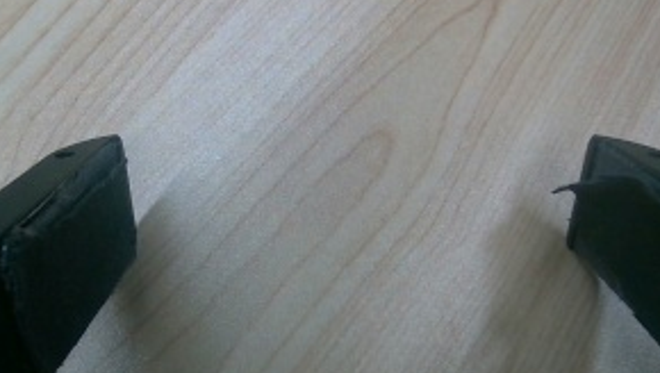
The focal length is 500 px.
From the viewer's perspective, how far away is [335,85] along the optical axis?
0.367ft

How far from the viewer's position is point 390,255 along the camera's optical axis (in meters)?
0.098

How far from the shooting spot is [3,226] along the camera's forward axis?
0.060 m

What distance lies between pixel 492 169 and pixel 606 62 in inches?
1.63

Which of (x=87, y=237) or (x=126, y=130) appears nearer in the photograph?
(x=87, y=237)

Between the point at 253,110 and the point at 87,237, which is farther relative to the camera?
the point at 253,110

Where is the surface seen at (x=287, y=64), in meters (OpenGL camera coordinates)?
(-0.010, 0.028, -0.113)

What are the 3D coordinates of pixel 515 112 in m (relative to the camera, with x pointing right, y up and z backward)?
(0.041, 0.017, -0.110)

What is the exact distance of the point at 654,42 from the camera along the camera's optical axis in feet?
0.390

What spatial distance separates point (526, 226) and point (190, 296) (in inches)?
2.67

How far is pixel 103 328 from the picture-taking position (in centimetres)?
9.1

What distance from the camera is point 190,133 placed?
10.6cm

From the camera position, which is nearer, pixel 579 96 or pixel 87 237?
pixel 87 237

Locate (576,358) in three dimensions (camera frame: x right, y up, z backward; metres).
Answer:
(0.045, -0.031, -0.092)

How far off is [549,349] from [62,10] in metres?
0.131

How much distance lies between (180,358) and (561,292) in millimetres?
72

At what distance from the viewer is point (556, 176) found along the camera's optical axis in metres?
0.105

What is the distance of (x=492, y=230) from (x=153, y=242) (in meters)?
0.068

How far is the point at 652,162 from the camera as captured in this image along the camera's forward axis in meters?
0.074

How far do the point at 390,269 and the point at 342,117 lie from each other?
0.035 m

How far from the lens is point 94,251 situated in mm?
75
